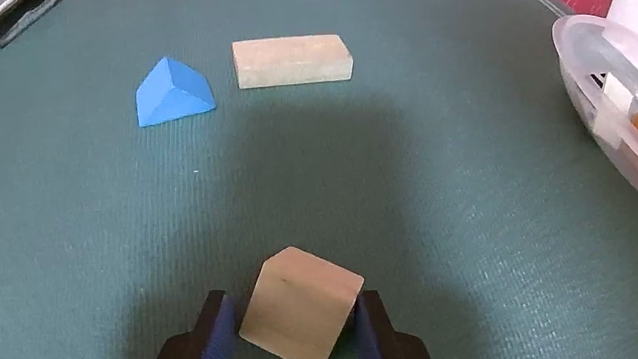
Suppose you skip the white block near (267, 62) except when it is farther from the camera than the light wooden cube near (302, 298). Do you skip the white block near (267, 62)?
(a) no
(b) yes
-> (a)
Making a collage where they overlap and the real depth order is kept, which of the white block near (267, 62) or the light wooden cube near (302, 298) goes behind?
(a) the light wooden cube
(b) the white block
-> (b)
